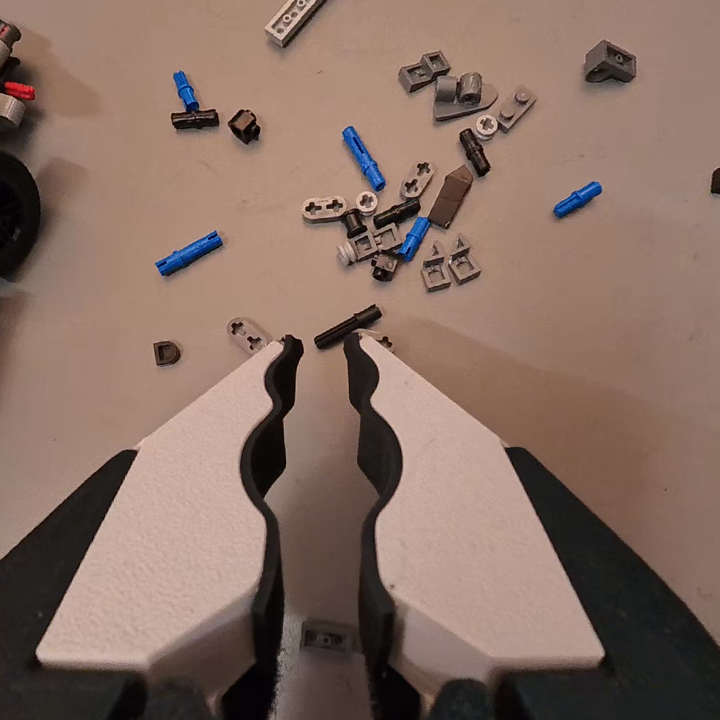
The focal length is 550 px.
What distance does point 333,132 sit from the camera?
0.662 feet

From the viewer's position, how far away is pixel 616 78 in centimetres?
20.8

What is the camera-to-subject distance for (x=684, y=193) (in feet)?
0.659

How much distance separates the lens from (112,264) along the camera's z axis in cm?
18.8

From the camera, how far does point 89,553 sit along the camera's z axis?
0.235 feet

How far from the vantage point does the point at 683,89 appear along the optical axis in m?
0.209

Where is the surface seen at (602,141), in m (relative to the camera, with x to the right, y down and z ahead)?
(0.084, -0.075, 0.204)

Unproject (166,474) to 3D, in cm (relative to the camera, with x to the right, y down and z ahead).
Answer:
(-3.1, 1.9, 8.6)

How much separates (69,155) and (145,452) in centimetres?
15.3

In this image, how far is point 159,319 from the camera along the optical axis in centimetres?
18.5

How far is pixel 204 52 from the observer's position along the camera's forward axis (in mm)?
206

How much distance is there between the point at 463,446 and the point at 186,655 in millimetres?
55

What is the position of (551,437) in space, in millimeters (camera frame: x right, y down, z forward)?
(61, 26, 181)

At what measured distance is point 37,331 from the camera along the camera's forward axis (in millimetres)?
182
